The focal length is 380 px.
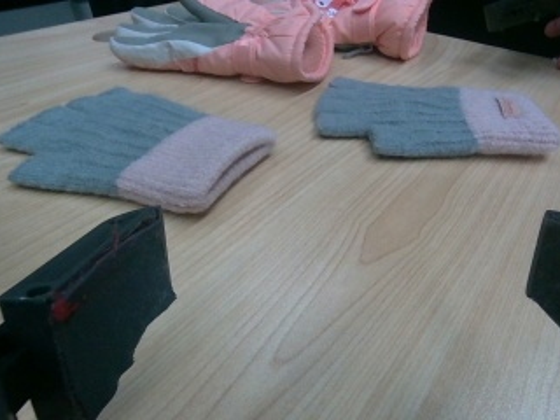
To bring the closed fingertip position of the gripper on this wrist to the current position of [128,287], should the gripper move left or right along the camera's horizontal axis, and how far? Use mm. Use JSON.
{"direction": "left", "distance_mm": 51}

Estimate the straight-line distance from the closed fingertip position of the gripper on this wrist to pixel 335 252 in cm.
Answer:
6.0

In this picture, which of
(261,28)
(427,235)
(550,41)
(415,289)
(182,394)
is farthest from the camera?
(550,41)

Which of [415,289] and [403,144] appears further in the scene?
[403,144]

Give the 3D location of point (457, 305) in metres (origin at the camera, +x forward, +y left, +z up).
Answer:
(0.145, -0.071, -0.038)

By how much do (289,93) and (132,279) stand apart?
0.826 feet

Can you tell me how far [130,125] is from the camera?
0.247m

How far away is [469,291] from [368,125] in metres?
0.133

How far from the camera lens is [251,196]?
20.3 centimetres

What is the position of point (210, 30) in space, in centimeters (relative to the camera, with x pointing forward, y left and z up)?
(32.4, 5.8, 15.1)

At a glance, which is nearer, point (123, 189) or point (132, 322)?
point (132, 322)

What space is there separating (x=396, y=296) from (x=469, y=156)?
0.421ft

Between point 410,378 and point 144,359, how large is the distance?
0.298ft

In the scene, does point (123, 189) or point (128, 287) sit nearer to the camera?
point (128, 287)

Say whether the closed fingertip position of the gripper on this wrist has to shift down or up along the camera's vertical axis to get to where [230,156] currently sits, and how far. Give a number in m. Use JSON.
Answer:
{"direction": "up", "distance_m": 0.034}

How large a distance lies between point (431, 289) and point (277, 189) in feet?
0.312

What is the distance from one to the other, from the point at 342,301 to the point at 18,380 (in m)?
0.109

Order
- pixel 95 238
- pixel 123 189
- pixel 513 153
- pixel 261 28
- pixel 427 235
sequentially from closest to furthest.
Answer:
1. pixel 95 238
2. pixel 427 235
3. pixel 123 189
4. pixel 513 153
5. pixel 261 28

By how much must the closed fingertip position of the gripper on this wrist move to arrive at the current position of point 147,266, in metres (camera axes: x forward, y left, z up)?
(-0.024, 0.050, -0.006)

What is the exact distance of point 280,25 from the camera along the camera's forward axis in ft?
0.971

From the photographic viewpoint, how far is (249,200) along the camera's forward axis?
20.1 cm

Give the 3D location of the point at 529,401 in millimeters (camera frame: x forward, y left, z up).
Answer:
(115, -81, -62)

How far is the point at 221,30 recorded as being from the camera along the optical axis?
1.050 feet

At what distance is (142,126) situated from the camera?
24.5 centimetres

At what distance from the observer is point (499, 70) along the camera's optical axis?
1.134 feet

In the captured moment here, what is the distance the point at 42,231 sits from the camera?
0.187 meters

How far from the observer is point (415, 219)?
0.186 metres
